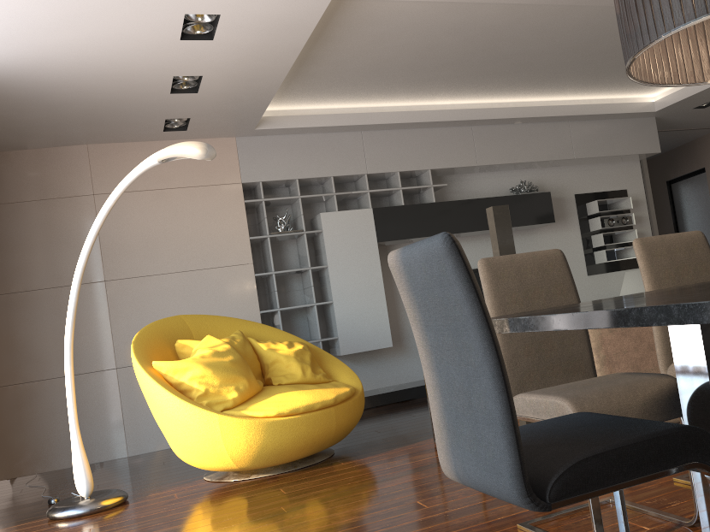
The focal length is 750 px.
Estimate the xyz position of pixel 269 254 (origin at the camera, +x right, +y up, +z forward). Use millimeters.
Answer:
(-735, 100, 6682)

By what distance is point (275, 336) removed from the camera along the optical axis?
543 cm

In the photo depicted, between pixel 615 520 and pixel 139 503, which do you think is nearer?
pixel 615 520

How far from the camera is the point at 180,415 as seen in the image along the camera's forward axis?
161 inches

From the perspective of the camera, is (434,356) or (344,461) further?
(344,461)

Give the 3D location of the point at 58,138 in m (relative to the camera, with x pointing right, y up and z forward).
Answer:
(-2.23, 0.97, 6.05)

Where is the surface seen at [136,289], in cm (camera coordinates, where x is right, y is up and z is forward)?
(-173, -19, 631)

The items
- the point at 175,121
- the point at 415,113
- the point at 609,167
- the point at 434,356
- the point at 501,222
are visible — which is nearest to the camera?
the point at 434,356

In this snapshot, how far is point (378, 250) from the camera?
7315mm

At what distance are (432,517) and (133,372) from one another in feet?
12.7

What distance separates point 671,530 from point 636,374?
504mm

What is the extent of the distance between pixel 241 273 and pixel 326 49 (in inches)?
84.4

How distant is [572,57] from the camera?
613 cm

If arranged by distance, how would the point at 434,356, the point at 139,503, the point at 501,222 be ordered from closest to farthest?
the point at 434,356
the point at 501,222
the point at 139,503

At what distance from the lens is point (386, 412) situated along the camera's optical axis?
20.4 feet

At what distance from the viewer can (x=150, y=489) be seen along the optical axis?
4601mm

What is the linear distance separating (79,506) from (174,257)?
261 cm

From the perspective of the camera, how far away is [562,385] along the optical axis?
2483 mm

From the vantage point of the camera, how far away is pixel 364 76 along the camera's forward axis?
19.7ft

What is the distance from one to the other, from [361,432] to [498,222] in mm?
2260

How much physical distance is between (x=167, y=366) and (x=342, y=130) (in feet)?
10.7

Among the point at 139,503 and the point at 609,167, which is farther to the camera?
the point at 609,167

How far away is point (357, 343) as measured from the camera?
266 inches
